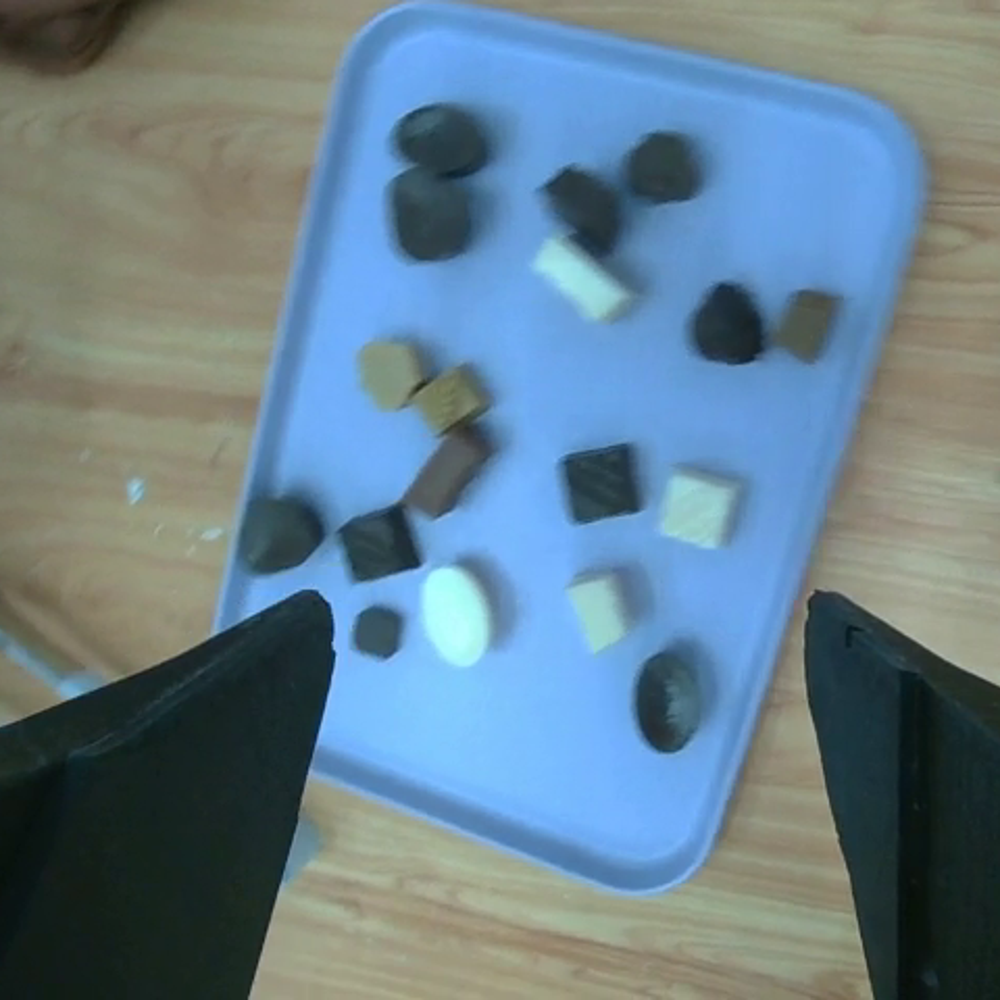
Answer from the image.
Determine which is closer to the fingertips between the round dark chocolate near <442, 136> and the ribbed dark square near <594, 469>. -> The ribbed dark square.
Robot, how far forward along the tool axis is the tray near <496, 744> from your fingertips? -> 0.077 meters.
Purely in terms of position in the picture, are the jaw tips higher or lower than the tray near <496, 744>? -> Higher.
